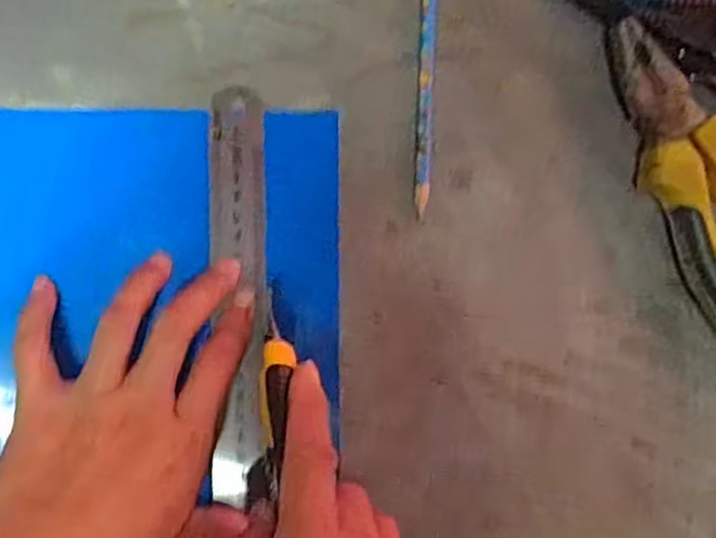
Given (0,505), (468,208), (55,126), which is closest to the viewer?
(0,505)

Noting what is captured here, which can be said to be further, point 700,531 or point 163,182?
point 700,531

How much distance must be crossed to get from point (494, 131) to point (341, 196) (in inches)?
3.51

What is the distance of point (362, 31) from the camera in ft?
1.288

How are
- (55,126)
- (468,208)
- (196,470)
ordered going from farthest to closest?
1. (468,208)
2. (55,126)
3. (196,470)

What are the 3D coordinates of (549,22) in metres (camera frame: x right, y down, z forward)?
(0.099, -0.130, 0.418)

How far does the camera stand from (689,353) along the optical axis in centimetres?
41.9

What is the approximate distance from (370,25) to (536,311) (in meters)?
0.172

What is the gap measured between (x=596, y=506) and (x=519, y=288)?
12.1 cm

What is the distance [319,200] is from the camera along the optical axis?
1.258ft

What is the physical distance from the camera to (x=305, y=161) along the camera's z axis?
383mm

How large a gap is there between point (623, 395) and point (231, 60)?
26.8 centimetres

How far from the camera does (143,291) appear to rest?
337 mm

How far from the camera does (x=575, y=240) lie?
41.6cm

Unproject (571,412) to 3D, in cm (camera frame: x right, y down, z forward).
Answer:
(11.1, 7.6, 41.1)

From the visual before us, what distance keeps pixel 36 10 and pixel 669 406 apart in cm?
38.5

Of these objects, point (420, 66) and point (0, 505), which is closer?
point (0, 505)

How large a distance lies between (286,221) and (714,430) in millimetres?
254

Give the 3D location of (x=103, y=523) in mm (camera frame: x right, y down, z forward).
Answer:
(-101, 100, 286)

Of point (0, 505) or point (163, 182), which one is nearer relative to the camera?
point (0, 505)

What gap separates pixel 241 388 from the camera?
1.223ft

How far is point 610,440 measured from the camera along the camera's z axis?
413 mm

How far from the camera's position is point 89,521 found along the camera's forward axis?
0.284 meters
